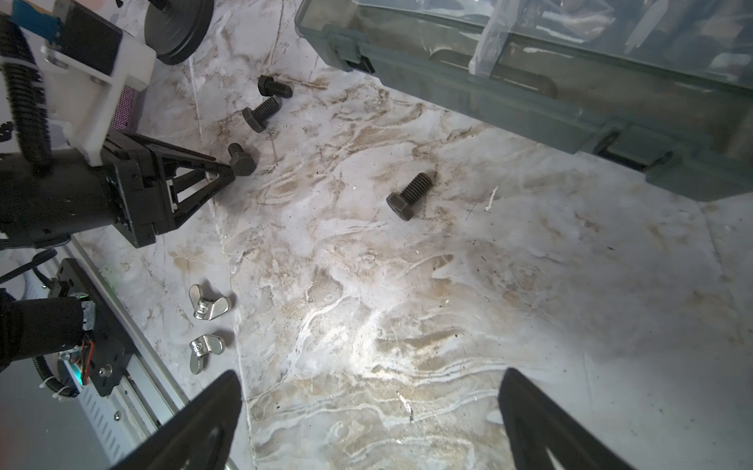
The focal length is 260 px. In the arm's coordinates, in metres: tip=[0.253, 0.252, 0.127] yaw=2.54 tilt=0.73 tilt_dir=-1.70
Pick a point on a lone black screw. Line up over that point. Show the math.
Lone black screw: at (408, 196)
Spot straight below the gripper: (427, 332)
Error right in the image ≈ -0.009 m
Error up in the image ≈ 0.092 m
Image right, in the arm's axes = (cos(yaw), sin(yaw)) = (cos(2.54), sin(2.54)) = (-0.824, 0.566)
Image up, in the arm's axes = (-sin(yaw), cos(yaw)) = (-0.566, -0.824)
Move = error right × image right + error up × image up = -0.009 × (-0.824, 0.566) + 0.092 × (-0.566, -0.824) = (-0.045, -0.081) m
Goal = tip + move = (0.253, 0.252) + (-0.045, -0.081) = (0.208, 0.171) m
Distance to move = √((-0.045)² + (-0.081)²) = 0.093 m
Lined up before the move (within 0.02 m)? 0.093 ≥ 0.02, so no
